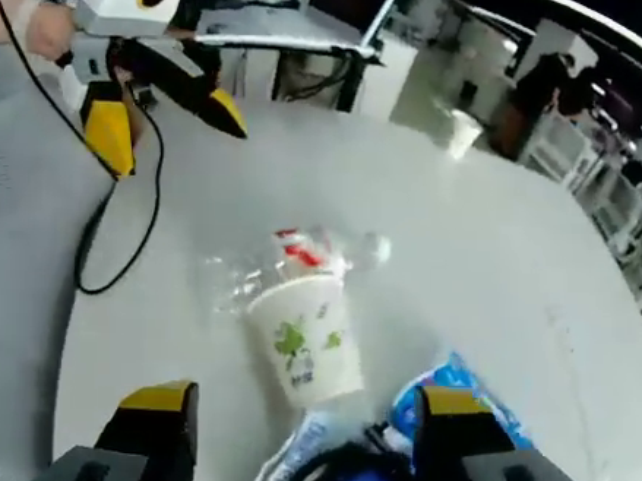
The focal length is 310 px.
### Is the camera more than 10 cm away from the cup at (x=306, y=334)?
yes

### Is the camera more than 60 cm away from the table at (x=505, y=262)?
no

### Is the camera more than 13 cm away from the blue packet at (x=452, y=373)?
yes

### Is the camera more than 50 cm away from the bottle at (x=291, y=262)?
no

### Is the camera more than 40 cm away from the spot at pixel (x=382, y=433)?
no

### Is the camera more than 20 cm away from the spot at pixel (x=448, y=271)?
yes

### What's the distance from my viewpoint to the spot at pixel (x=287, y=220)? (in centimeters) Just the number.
33.1

